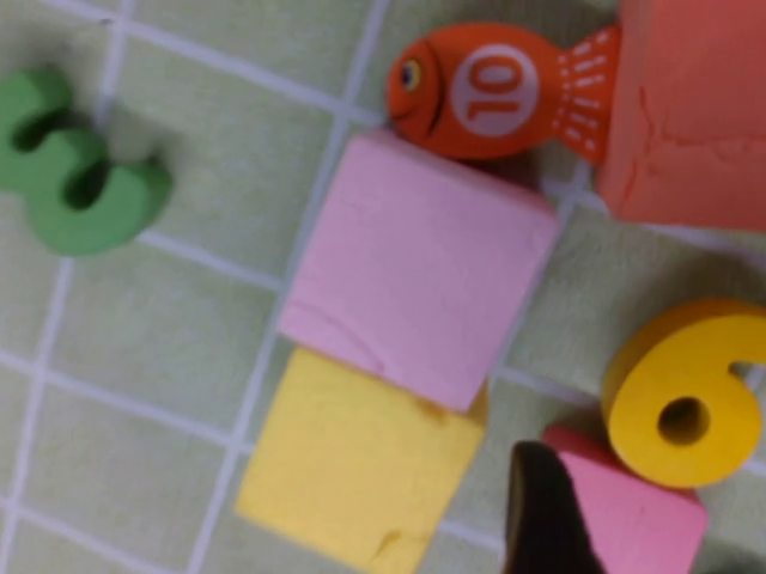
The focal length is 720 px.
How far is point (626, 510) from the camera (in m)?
0.15
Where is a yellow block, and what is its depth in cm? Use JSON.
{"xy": [353, 459], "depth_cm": 13.1}
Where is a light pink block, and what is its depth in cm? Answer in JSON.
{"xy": [419, 269], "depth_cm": 12.0}
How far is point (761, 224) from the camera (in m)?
0.11
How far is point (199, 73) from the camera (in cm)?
15.5
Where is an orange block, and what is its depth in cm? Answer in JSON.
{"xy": [694, 108], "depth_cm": 10.8}
